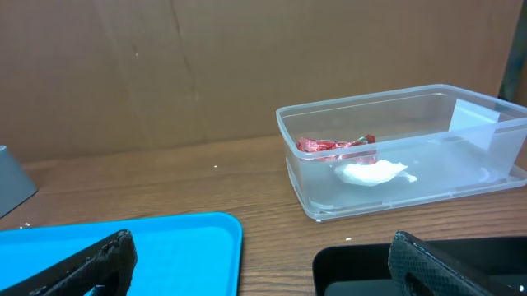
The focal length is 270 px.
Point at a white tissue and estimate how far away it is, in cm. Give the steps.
Position in the image: (365, 175)
Edges: (338, 177), (403, 170)
Span in pixels = √((403 - 338)² + (177 - 170)²) = 65 px
Real span ≈ 8.5 cm
Distance from the camera = focal length × real span / span in pixels = 270 × 8.5 / 65 = 35.3 cm
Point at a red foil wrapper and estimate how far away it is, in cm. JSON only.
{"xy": [308, 145], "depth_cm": 39.4}
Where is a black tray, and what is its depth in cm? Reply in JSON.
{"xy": [350, 266], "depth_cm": 26.5}
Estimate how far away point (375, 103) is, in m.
0.484
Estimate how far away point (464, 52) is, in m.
0.542
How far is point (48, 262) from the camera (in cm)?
35.2
